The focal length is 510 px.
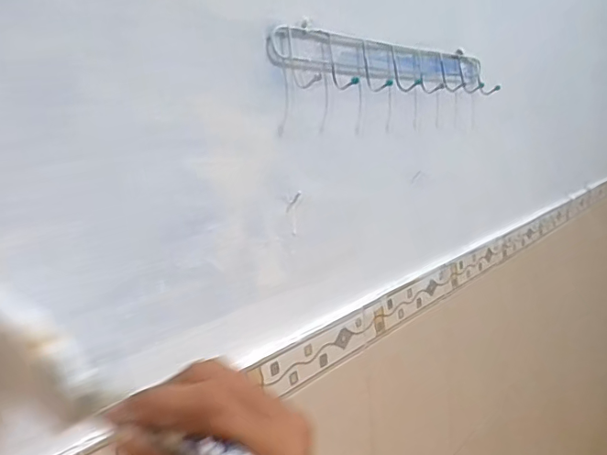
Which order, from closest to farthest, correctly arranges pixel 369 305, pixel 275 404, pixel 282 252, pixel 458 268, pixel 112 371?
pixel 275 404 → pixel 112 371 → pixel 282 252 → pixel 369 305 → pixel 458 268

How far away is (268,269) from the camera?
46.4cm

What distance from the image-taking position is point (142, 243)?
0.37m

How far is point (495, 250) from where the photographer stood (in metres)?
0.84

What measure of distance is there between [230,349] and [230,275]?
6.0 cm

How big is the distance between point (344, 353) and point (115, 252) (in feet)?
0.89

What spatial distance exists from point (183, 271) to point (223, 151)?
10.1 centimetres

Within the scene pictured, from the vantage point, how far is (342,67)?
20.70 inches

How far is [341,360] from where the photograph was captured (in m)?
0.53

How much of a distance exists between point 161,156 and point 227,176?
6.0 cm

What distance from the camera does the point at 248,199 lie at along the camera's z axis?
44.0 centimetres

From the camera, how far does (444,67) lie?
67.8 cm

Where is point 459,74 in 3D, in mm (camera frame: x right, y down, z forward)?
(215, -210, 707)

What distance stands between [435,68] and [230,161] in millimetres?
364

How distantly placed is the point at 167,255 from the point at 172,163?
2.72 inches

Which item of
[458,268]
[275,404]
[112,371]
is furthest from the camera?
[458,268]

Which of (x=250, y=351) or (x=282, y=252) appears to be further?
(x=282, y=252)

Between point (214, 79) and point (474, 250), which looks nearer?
point (214, 79)

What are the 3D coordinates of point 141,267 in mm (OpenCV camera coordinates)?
(-118, 29, 373)

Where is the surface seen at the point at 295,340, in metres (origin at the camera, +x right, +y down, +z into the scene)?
(-0.007, 0.106, 0.482)

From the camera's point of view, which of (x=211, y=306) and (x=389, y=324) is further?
(x=389, y=324)

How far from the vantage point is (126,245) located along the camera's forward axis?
36.8 cm

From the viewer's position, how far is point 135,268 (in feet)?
1.22
